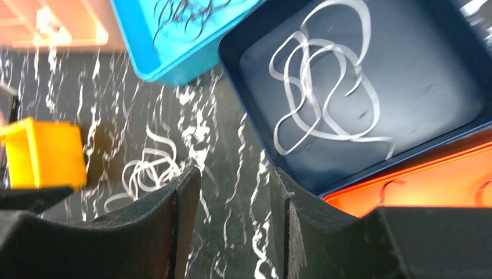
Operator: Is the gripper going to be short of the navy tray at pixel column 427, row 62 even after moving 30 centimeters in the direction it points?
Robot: no
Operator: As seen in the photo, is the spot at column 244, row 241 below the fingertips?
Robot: Yes.
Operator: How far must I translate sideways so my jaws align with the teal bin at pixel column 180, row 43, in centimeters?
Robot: Close to 7.9 centimeters left.
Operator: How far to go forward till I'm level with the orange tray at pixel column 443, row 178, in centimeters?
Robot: Around 3.5 centimeters forward.
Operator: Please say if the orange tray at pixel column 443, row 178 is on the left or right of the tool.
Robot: The orange tray at pixel column 443, row 178? right.
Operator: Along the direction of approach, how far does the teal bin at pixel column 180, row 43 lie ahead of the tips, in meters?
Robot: Still 0.240 meters.
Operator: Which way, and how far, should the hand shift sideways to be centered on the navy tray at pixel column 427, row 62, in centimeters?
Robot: Something like 17.7 centimeters right.
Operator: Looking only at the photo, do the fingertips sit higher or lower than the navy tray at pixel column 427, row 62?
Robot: The fingertips are lower in the photo.
